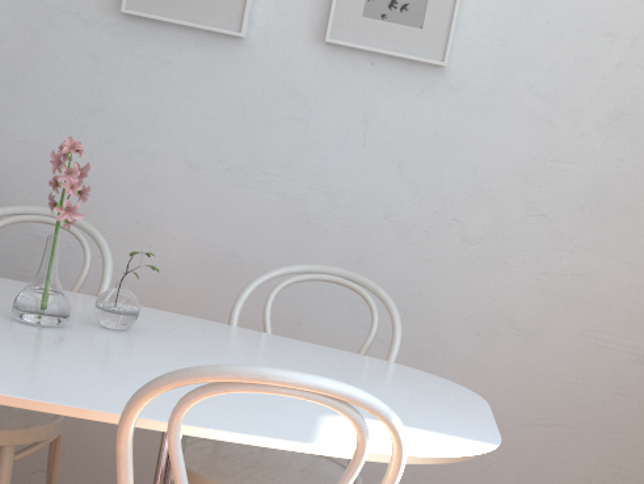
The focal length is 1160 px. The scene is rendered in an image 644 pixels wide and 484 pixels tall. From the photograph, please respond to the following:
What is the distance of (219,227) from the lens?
9.99 ft

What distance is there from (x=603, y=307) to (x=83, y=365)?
1556 millimetres

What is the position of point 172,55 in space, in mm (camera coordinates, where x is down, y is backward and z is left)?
(-471, -3014, 376)

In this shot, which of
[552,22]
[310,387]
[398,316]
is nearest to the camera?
[310,387]

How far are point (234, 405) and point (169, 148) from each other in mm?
1315

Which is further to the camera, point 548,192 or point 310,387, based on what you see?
point 548,192

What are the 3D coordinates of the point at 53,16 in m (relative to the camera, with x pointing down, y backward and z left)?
(-0.57, -3.02, 0.67)

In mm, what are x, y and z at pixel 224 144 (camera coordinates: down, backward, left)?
(-247, -3025, 247)

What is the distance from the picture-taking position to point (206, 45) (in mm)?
3007

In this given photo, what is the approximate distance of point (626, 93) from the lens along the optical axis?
2951 millimetres

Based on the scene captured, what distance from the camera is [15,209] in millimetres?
2768

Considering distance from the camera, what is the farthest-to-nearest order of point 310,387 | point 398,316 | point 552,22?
point 552,22 → point 398,316 → point 310,387

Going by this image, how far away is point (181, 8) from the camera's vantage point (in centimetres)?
296

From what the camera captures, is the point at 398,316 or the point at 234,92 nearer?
the point at 398,316

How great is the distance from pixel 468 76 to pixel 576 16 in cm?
31

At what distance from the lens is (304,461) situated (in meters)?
2.54

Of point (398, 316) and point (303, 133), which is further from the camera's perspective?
point (303, 133)

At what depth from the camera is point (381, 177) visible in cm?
301

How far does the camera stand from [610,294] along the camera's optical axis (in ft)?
9.83

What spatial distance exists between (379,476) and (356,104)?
98cm

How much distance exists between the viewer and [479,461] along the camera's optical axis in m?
3.05

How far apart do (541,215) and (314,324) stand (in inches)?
25.8

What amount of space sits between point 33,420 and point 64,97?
0.93m
